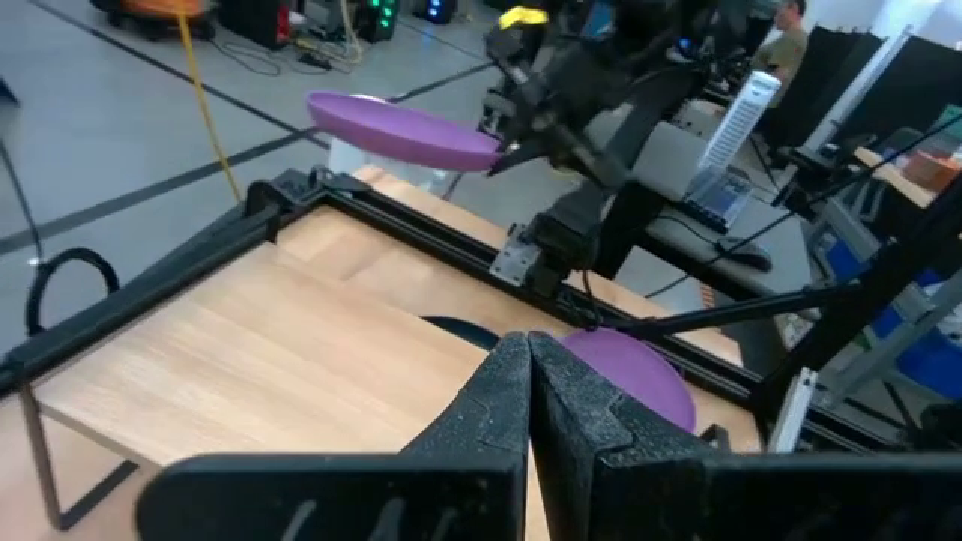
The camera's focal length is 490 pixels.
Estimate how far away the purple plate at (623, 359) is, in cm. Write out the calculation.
Physical size ≈ 17.5 cm
Opposite edges: (582, 331), (695, 410)
Size in pixels = √((695 − 582)² + (410 − 331)²) = 138 px
Depth = focal length × physical size ÷ size in pixels = 490 × 17.5 ÷ 138 = 62.1 cm
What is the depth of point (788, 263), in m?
1.07
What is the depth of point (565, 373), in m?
0.08
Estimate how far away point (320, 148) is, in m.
2.77
